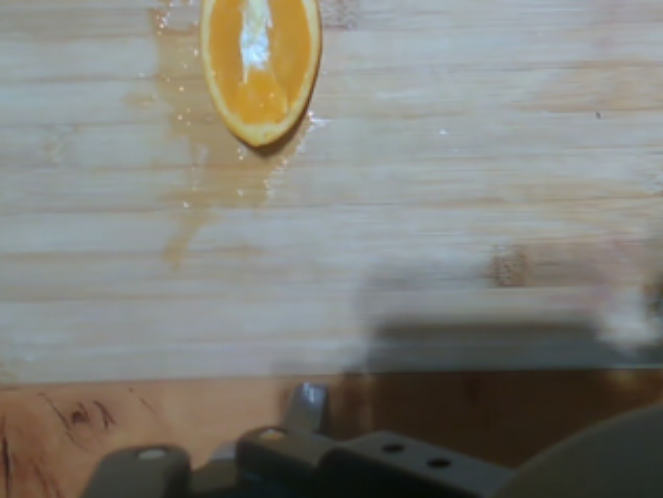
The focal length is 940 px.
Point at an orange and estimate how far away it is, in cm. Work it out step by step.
Position in the image: (260, 28)
Edge pixels: (201, 47), (321, 47)
Span in the image = 321 - 201 = 120 px
True span ≈ 4.9 cm
Distance = focal length * true span / span in the image = 940 * 4.9 / 120 = 38.4 cm
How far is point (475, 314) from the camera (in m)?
0.411
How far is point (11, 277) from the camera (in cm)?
41.2
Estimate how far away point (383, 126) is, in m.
0.409
